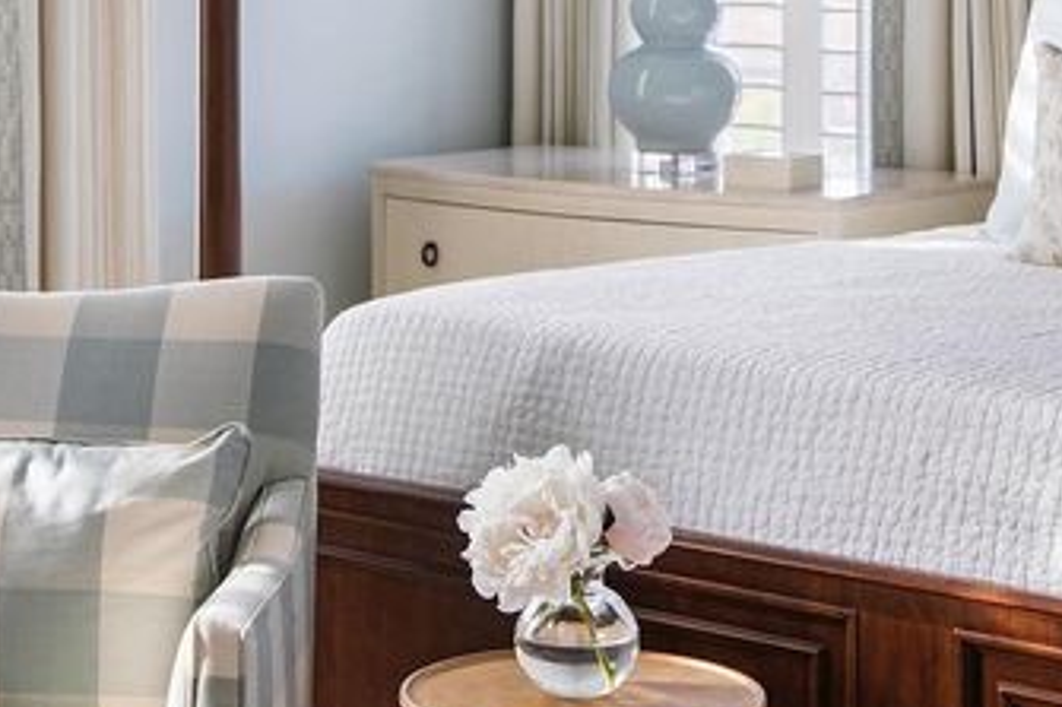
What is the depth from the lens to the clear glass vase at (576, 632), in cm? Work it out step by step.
Edge pixels: (513, 640), (640, 640)
Real size parallel to the image plane ~ 11.1 cm
Apparent size = 640 - 513 = 127 px
Focal length ~ 2820 px
Depth = focal length * real size / apparent size = 2820 * 11.1 / 127 = 246.5 cm
